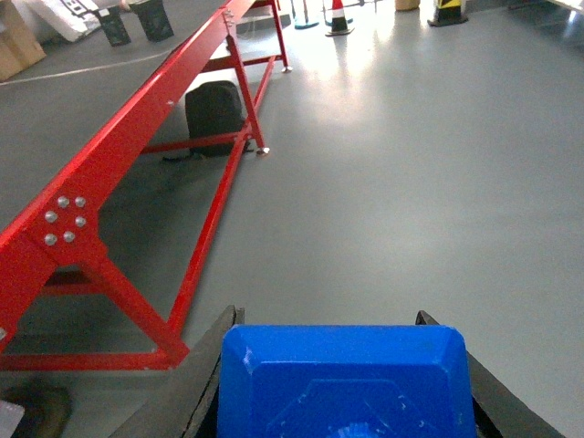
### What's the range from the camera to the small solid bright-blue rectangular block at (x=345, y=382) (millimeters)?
61

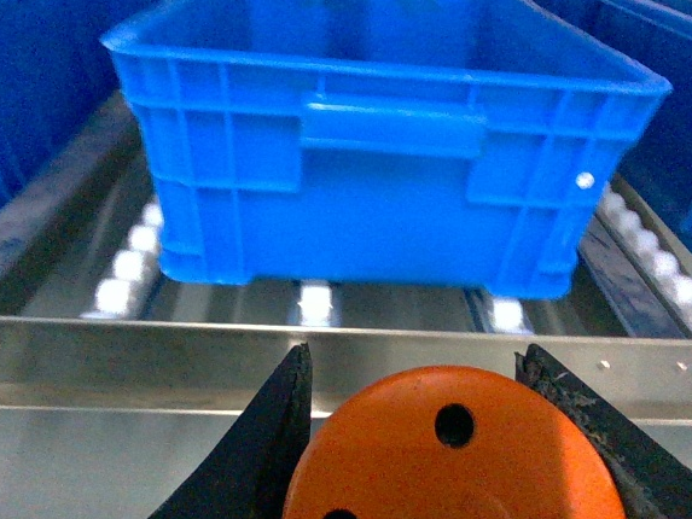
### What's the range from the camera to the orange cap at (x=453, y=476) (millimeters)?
63

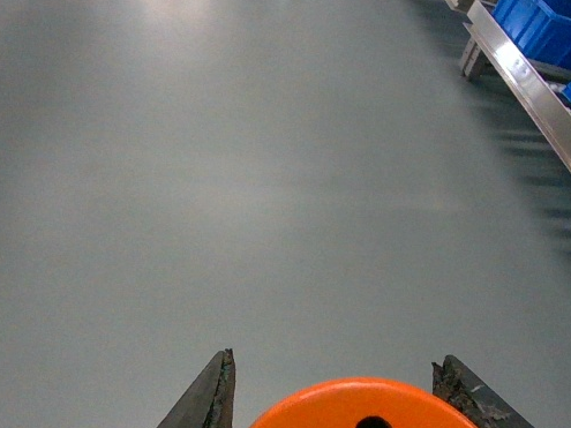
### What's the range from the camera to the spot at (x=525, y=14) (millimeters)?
1661

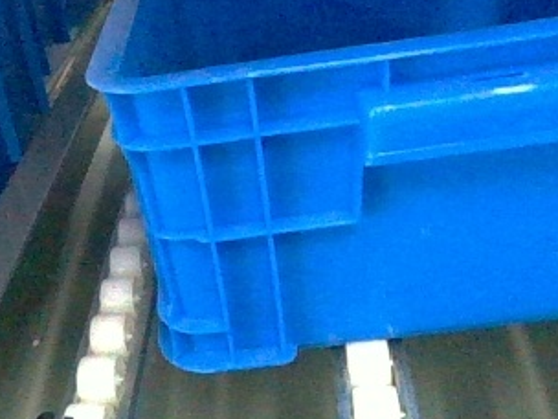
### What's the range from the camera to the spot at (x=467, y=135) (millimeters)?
301

